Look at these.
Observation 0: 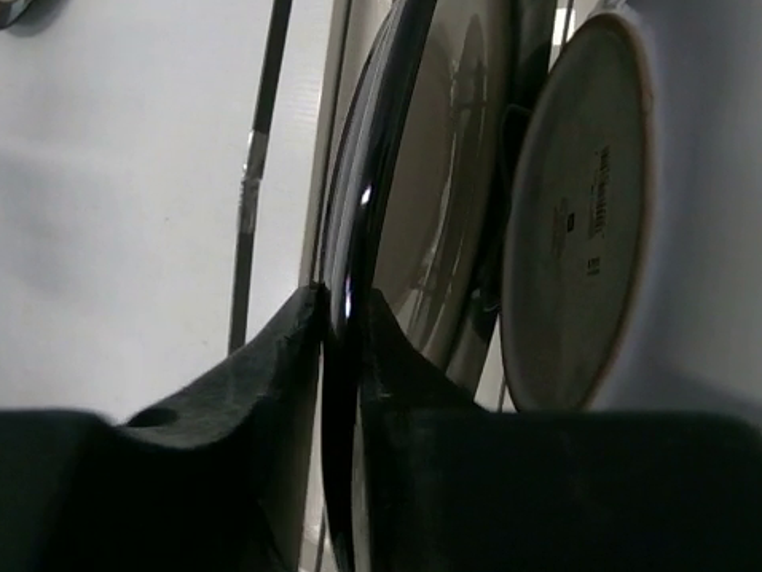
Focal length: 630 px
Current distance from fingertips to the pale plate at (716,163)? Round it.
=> About 0.08 m
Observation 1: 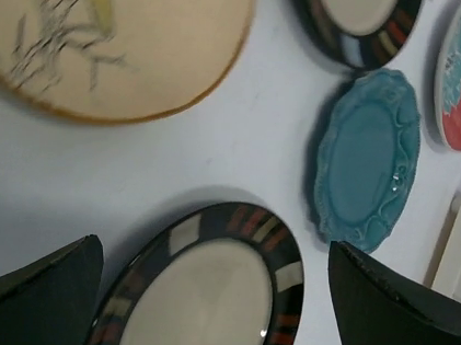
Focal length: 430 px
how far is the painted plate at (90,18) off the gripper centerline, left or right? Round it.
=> Left by 0.07 m
